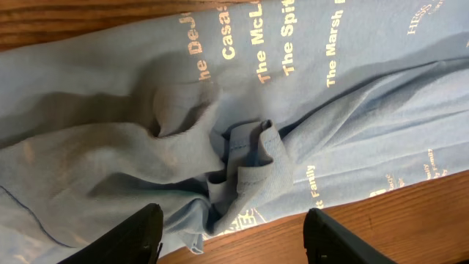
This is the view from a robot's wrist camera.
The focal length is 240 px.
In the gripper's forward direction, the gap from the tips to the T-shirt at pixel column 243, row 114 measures 90 mm.
